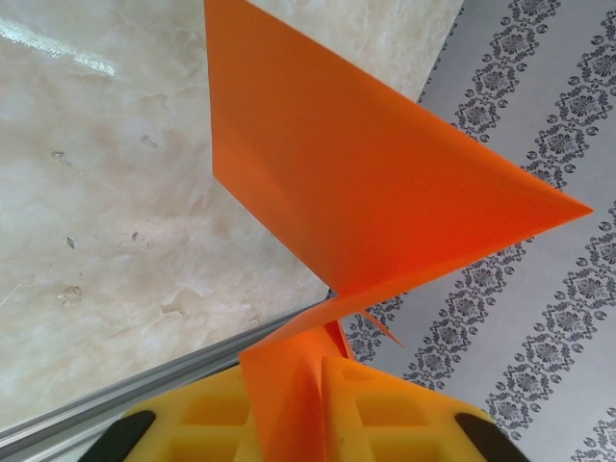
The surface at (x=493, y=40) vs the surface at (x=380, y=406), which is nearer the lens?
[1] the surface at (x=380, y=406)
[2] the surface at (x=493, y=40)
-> [1]
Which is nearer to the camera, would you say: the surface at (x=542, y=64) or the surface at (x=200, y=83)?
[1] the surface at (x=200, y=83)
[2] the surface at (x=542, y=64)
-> [1]
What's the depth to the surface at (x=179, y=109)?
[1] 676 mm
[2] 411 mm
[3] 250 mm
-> [3]
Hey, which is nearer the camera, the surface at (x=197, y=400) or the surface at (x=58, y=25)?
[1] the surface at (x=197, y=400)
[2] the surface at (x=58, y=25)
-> [1]
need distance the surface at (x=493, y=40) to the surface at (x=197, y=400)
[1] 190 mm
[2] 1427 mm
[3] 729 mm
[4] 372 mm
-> [3]
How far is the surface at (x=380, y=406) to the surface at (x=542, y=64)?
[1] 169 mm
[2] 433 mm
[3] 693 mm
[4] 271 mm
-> [3]
